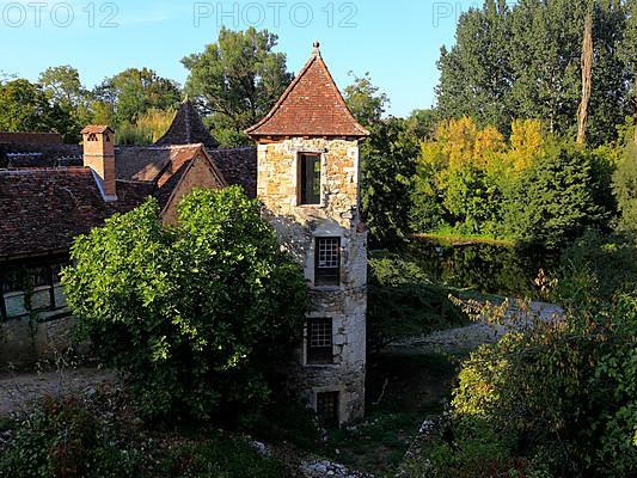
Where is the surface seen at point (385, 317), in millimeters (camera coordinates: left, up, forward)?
(-2262, -2647, 21311)

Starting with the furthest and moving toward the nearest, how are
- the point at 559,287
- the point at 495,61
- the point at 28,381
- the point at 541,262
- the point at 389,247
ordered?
the point at 495,61 → the point at 541,262 → the point at 389,247 → the point at 559,287 → the point at 28,381

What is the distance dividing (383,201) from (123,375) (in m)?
16.6

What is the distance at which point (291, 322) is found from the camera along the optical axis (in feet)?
50.7

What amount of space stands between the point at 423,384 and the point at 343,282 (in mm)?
6099

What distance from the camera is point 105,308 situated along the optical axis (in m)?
13.3

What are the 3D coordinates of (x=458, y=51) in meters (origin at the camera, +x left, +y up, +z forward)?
(-15.01, 20.08, 67.75)

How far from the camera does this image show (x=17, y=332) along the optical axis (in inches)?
673

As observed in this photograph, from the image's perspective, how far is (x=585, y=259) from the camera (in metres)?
27.0

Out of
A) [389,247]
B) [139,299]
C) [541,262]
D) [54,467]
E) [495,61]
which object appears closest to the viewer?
[54,467]

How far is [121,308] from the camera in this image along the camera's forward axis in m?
13.3

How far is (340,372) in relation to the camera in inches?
716

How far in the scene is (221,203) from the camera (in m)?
14.9

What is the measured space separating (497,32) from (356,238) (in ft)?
175

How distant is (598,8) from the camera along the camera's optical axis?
5763cm

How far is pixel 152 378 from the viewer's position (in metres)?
13.6

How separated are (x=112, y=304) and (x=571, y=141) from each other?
4823cm

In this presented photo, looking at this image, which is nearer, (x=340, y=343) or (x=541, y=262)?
(x=340, y=343)

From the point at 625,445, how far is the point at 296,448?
7.57 metres

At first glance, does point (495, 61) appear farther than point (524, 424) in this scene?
Yes

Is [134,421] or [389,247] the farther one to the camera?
[389,247]

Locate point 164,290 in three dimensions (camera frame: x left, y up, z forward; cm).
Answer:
(320, -108, 1301)

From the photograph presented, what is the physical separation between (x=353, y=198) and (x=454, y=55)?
2169 inches
